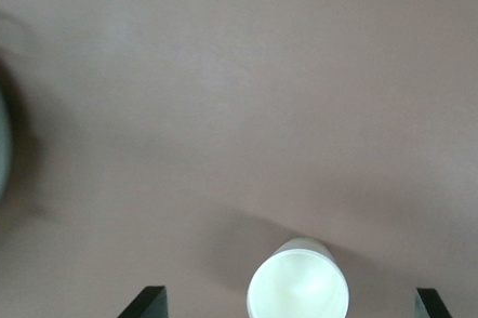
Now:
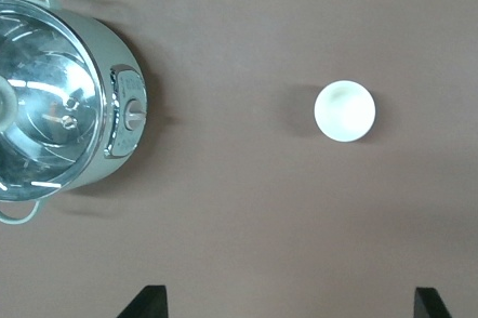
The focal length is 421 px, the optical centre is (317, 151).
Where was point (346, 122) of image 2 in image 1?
[295, 312]
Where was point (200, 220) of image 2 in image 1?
out of view
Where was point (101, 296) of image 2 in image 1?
out of view
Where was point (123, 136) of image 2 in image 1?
out of view
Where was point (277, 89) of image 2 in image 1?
[211, 209]
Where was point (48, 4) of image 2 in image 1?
out of view
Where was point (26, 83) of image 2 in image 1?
out of view
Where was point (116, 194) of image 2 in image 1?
out of view
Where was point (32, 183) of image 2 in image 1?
out of view
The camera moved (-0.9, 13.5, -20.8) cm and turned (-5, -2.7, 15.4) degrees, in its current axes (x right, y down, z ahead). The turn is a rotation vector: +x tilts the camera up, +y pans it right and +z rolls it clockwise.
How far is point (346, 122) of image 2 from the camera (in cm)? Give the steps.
In image 1: (295, 312)
Lens distortion: small
With the camera's turn undone = (295, 312) rotated by (5, 2.7, -15.4) degrees = (352, 269)
Shift in y = 269 - 122 = 147 px
Pixels from centre = 269 - 151 = 118 px
Depth = (focal length · move down - pixels from centre · move ahead) / shift = (421 · 13.5 - 118 · (-20.8)) / 147 = (5683.5 - (-2454.4)) / 147 = 8137.9 / 147 = 55.4 cm
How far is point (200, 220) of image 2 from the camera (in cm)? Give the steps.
In image 1: out of view, so can't triangulate
Depth ≈ 64.6 cm
